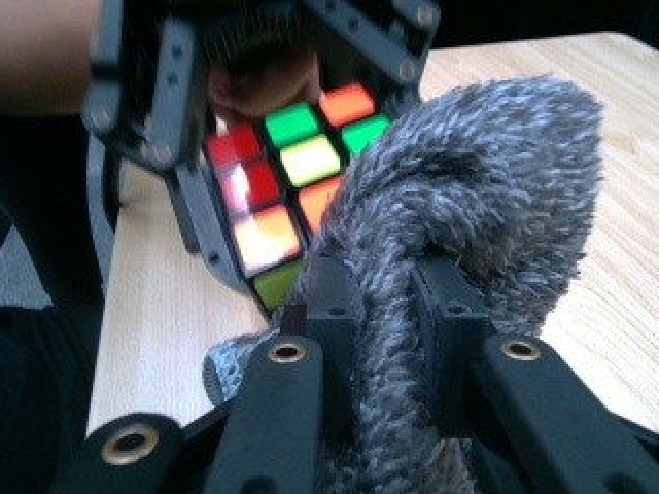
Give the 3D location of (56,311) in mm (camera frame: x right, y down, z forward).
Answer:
(-211, 50, 350)

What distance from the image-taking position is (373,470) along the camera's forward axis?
0.08 m

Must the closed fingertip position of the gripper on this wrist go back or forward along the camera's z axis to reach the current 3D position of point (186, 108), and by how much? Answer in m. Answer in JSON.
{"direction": "forward", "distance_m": 0.022}

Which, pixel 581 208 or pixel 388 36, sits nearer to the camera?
pixel 581 208

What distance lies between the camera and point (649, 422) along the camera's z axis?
0.21 metres

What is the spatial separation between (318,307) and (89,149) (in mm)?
418

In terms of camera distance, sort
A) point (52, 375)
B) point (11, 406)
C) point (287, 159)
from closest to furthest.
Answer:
1. point (287, 159)
2. point (11, 406)
3. point (52, 375)

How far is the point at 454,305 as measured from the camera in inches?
2.95

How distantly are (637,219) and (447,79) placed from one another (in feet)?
0.81

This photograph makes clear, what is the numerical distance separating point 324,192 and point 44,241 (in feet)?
1.38

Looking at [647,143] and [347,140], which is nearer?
[347,140]

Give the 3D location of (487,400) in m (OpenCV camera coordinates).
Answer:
(0.023, 0.023, 0.066)

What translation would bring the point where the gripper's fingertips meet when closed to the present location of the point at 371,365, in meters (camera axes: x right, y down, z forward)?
(-0.004, 0.015, -0.030)

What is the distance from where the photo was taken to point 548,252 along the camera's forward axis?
0.327 ft

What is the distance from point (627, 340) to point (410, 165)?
221mm

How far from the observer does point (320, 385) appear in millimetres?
61

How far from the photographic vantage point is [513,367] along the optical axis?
6.5 cm

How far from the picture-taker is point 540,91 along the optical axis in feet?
0.30

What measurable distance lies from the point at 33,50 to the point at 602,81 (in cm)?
51.2

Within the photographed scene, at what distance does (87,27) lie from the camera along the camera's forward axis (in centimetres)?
26.4

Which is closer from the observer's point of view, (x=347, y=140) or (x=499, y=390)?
(x=499, y=390)

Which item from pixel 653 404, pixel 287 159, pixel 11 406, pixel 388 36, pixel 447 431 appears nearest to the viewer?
pixel 447 431

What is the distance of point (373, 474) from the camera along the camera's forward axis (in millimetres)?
76

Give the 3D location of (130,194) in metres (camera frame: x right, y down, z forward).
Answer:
(-0.150, -0.040, 0.341)

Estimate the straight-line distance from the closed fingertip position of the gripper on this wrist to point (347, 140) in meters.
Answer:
0.04

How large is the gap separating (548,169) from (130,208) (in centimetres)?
30.4

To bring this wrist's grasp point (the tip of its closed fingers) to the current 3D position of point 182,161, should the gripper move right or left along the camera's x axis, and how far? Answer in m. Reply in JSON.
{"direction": "left", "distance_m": 0.054}
